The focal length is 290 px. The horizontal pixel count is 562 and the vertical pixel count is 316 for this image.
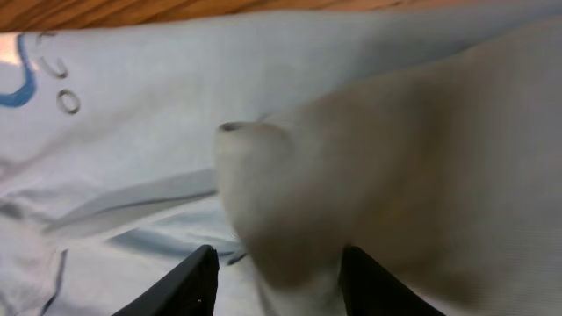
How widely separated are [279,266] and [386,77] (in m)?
0.09

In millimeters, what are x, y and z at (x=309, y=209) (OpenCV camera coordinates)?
(13, 22, 119)

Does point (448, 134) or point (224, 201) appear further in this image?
point (224, 201)

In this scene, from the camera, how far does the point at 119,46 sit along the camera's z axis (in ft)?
0.46

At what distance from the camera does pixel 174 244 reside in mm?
151

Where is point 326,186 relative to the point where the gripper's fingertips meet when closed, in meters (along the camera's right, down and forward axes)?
(0.020, -0.023, 0.022)

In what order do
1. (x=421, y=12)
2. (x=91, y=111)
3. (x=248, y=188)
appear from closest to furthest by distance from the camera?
(x=421, y=12)
(x=248, y=188)
(x=91, y=111)

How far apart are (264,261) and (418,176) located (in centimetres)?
7.4

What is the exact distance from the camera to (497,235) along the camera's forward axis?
10.3cm

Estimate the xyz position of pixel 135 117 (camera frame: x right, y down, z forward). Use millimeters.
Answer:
(-74, -20, 146)

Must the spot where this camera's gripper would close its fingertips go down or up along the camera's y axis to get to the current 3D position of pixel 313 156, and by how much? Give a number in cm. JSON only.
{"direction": "up", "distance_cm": 3.5}

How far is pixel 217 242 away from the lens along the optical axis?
0.14 m

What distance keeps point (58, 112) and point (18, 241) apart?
10.6 centimetres

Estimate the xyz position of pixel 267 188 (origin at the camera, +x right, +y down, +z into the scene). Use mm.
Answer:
(-5, 14, 123)

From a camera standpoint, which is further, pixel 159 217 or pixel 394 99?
pixel 159 217

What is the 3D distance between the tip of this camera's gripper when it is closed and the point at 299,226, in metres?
0.03

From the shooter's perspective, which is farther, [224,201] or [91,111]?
[91,111]

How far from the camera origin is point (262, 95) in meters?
0.12

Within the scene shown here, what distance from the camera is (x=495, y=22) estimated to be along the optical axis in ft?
0.30

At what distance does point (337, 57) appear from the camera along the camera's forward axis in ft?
0.36

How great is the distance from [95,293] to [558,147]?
24.9cm

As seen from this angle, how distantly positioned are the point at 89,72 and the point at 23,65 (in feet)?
0.16

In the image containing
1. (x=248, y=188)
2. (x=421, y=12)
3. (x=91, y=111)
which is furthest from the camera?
(x=91, y=111)

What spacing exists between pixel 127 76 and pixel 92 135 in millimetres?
43

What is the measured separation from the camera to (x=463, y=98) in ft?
0.33

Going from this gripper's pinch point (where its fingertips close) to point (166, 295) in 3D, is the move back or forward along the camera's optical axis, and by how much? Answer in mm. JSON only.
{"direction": "back", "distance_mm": 35}

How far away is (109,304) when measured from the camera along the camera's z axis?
181 mm
